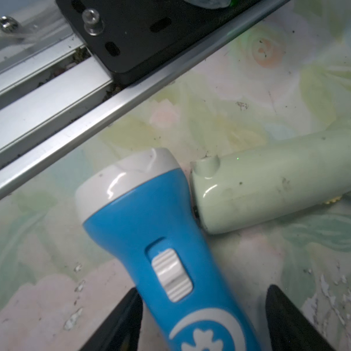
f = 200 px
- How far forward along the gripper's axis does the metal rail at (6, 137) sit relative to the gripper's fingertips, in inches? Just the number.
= 2.0
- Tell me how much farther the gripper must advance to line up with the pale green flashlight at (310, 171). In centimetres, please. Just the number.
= 2.7
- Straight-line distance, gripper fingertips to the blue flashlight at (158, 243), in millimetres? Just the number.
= 35
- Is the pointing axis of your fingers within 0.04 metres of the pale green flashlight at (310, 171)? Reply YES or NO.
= NO.
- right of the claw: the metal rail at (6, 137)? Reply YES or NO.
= NO.
